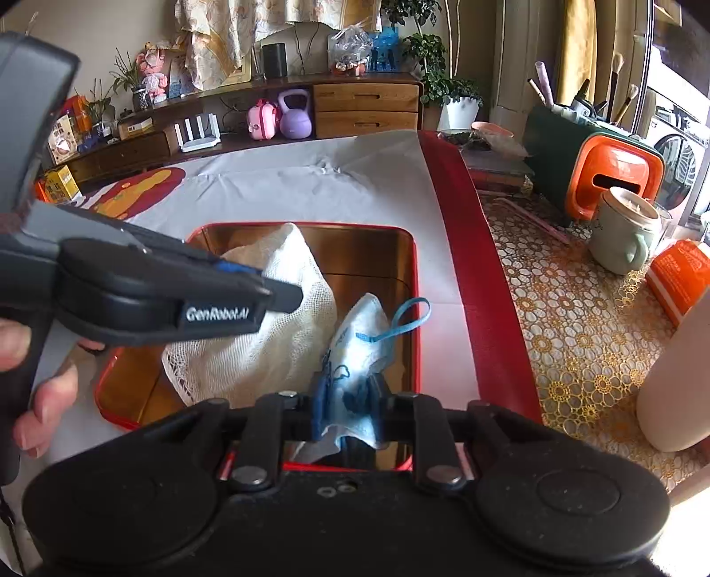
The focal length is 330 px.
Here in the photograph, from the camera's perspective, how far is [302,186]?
1.440 feet

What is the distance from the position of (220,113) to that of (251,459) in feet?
6.790

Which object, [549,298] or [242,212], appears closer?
[549,298]

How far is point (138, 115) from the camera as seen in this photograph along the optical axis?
1.405 m

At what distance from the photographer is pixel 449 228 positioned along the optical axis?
0.333 meters

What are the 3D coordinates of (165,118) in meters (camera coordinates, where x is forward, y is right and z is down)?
(1.487, -1.066, -1.069)

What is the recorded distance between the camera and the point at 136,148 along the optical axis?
1.491 meters

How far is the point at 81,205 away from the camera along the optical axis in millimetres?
497

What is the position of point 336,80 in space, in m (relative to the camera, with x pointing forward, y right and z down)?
(1.312, -0.058, -1.049)

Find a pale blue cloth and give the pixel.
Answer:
[359,337]

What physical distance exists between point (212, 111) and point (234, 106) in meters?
0.137

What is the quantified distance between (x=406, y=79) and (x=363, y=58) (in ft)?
0.800

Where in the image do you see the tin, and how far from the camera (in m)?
[412, 266], 0.219 m

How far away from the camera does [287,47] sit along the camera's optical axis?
1.417 meters

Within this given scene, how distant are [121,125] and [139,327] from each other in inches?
83.03

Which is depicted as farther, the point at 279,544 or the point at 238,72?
the point at 238,72

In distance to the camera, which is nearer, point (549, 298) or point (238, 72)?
point (549, 298)

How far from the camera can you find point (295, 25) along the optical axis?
1.311 metres

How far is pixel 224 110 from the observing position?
161.9 cm
